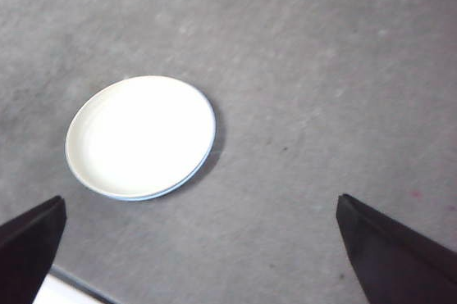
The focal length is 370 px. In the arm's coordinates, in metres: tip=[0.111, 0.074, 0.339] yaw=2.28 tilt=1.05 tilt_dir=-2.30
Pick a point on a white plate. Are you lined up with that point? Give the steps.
White plate: at (140, 138)
Going straight down, the gripper lands: below the image
Offset right in the image ≈ -0.155 m
Offset up in the image ≈ 0.253 m
Image right, in the arm's axes = (cos(yaw), sin(yaw)) = (cos(2.28), sin(2.28)) = (-0.651, 0.759)
Image up, in the arm's axes = (-sin(yaw), cos(yaw)) = (-0.759, -0.651)
Move = offset right * image right + offset up * image up = -0.155 * (-0.651, 0.759) + 0.253 * (-0.759, -0.651) = (-0.091, -0.282) m
New position = tip + move = (0.111, 0.074) + (-0.091, -0.282) = (0.020, -0.208) m
Length of the move = sqrt((-0.091)^2 + (-0.282)^2) = 0.296 m
Lined up (within 0.02 m)? 0.296 >= 0.02, so no
